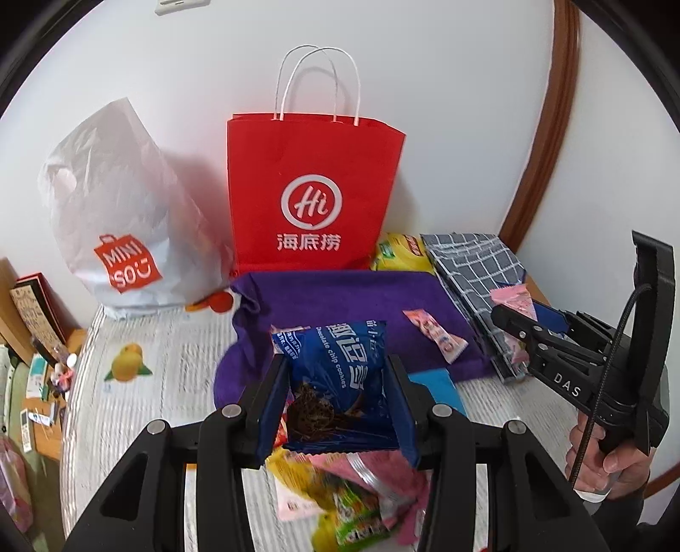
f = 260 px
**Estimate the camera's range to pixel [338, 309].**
409 mm

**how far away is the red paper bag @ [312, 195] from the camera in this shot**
335 mm

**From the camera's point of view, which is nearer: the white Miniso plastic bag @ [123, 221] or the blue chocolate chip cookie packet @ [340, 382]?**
the blue chocolate chip cookie packet

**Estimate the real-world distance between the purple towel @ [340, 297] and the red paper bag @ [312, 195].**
171 mm

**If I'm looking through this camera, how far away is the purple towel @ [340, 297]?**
428 mm

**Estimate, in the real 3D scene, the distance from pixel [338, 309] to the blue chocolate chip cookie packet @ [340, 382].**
309 mm

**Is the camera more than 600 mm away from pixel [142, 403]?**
nope

